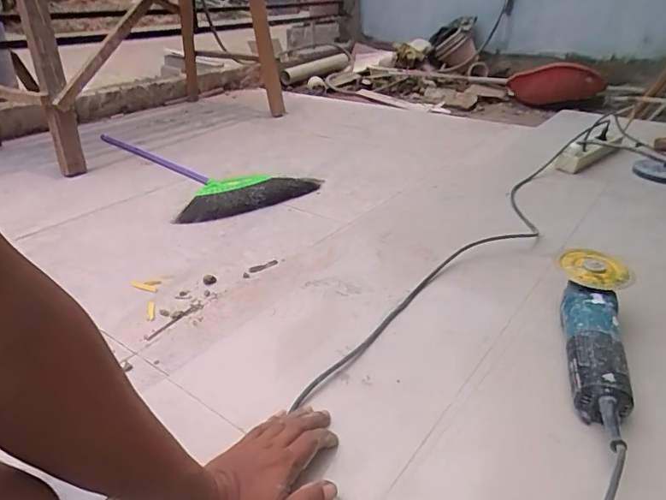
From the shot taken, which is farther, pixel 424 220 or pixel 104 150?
pixel 104 150

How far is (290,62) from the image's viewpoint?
2.651m

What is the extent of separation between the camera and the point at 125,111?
1.996m

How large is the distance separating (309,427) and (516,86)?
2.508 m

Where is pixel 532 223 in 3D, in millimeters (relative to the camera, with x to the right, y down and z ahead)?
(394, -53, 957)

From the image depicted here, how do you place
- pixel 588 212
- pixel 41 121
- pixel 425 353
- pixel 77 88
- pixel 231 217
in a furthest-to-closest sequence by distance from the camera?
pixel 41 121 > pixel 77 88 > pixel 231 217 > pixel 588 212 > pixel 425 353

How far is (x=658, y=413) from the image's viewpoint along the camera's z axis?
537 millimetres

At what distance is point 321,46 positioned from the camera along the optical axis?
2.633m

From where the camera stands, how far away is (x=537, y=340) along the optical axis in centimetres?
67.3

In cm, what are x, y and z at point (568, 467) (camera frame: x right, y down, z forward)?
(23.9, 22.0, 49.2)

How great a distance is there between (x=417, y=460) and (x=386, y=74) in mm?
2286

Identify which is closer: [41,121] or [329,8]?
[41,121]

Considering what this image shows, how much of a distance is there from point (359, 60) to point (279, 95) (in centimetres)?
79.4

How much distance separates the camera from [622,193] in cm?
112.0

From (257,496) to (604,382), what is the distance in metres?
0.378

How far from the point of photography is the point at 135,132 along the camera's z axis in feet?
6.086

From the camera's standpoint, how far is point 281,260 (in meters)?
1.017

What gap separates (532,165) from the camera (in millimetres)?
1224

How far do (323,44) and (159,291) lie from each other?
2143 mm

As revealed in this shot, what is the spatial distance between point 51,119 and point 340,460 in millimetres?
1293

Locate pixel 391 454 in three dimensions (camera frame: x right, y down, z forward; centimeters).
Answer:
(6.1, 21.5, 50.9)

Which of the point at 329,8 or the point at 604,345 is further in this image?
the point at 329,8

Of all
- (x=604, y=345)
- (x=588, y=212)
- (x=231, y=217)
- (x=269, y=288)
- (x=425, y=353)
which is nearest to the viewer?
(x=604, y=345)
